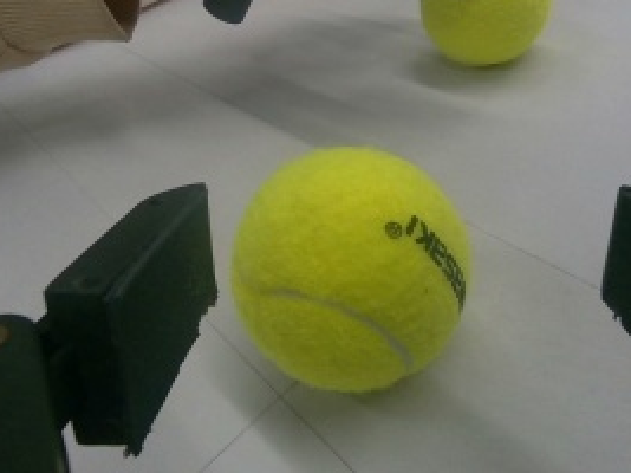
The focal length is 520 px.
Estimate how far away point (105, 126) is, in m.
0.30
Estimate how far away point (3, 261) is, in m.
0.23
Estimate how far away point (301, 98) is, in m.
0.29
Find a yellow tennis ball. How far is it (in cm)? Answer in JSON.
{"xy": [353, 242], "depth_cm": 11.6}
